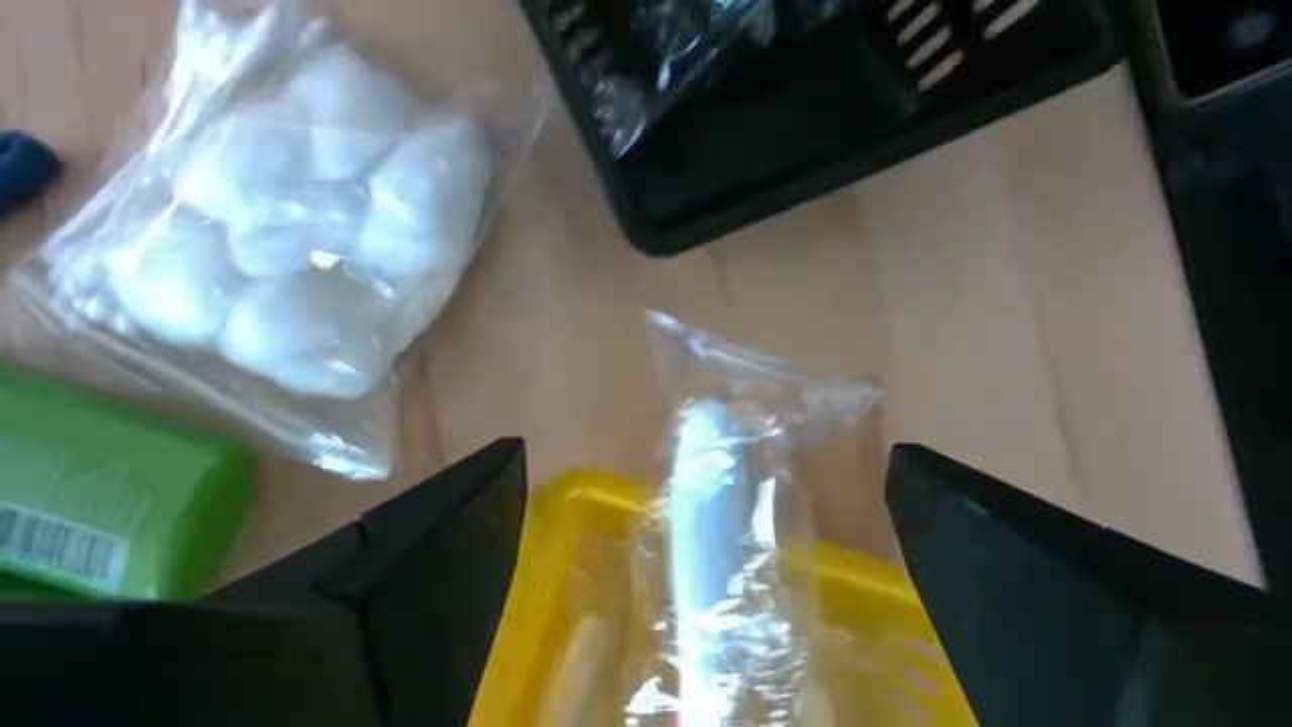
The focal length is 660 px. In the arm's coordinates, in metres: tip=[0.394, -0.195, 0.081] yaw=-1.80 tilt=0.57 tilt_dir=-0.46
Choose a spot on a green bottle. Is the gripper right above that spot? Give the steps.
Green bottle: pixel (101, 495)
Going straight down, the gripper lands at: (655, 489)
Offset right in the picture ≈ -0.115 m
Offset up in the picture ≈ -0.002 m
Picture right, in the arm's axes = (cos(yaw), sin(yaw)) = (cos(-1.80), sin(-1.80)) = (-0.227, -0.974)
Picture up, in the arm's axes = (-sin(yaw), cos(yaw)) = (0.974, -0.227)
Move = offset right × picture right + offset up × picture up = -0.115 × (-0.227, -0.974) + (-0.002) × (0.974, -0.227) = (0.024, 0.112) m
Goal = tip + move = (0.394, -0.195) + (0.024, 0.112) = (0.418, -0.083) m
Length of the move = √(0.024² + 0.112²) = 0.115 m
Lined up (within 0.02 m)? 0.115 ≥ 0.02, so no
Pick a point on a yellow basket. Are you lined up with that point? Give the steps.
Yellow basket: pixel (586, 530)
Going straight down, the gripper lands at: (655, 489)
Offset right in the picture ≈ -0.018 m
Offset up in the picture ≈ -0.009 m
Picture right, in the arm's axes = (cos(yaw), sin(yaw)) = (cos(-1.80), sin(-1.80)) = (-0.227, -0.974)
Picture up, in the arm's axes = (-sin(yaw), cos(yaw)) = (0.974, -0.227)
Move = offset right × picture right + offset up × picture up = -0.018 × (-0.227, -0.974) + (-0.009) × (0.974, -0.227) = (-0.005, 0.020) m
Goal = tip + move = (0.394, -0.195) + (-0.005, 0.020) = (0.389, -0.175) m
Length of the move = √((-0.005)² + 0.020²) = 0.021 m
Lined up (within 0.02 m)? 0.021 ≥ 0.02, so no
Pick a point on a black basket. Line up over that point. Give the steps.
Black basket: pixel (810, 81)
Going straight down, the gripper lands at: (655, 489)
Offset right in the picture ≈ 0.034 m
Offset up in the picture ≈ 0.098 m
Picture right, in the arm's axes = (cos(yaw), sin(yaw)) = (cos(-1.80), sin(-1.80)) = (-0.227, -0.974)
Picture up, in the arm's axes = (-sin(yaw), cos(yaw)) = (0.974, -0.227)
Move = offset right × picture right + offset up × picture up = 0.034 × (-0.227, -0.974) + 0.098 × (0.974, -0.227) = (0.088, -0.055) m
Goal = tip + move = (0.394, -0.195) + (0.088, -0.055) = (0.482, -0.250) m
Length of the move = √(0.088² + (-0.055)²) = 0.104 m
Lined up before the move (within 0.02 m)? 0.104 ≥ 0.02, so no
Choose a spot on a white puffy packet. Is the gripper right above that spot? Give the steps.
White puffy packet: pixel (283, 231)
Going straight down, the gripper lands at: (655, 489)
Offset right in the picture ≈ -0.083 m
Offset up in the picture ≈ 0.052 m
Picture right, in the arm's axes = (cos(yaw), sin(yaw)) = (cos(-1.80), sin(-1.80)) = (-0.227, -0.974)
Picture up, in the arm's axes = (-sin(yaw), cos(yaw)) = (0.974, -0.227)
Move = offset right × picture right + offset up × picture up = -0.083 × (-0.227, -0.974) + 0.052 × (0.974, -0.227) = (0.069, 0.069) m
Goal = tip + move = (0.394, -0.195) + (0.069, 0.069) = (0.463, -0.126) m
Length of the move = √(0.069² + 0.069²) = 0.098 m
Lined up (within 0.02 m)? 0.098 ≥ 0.02, so no
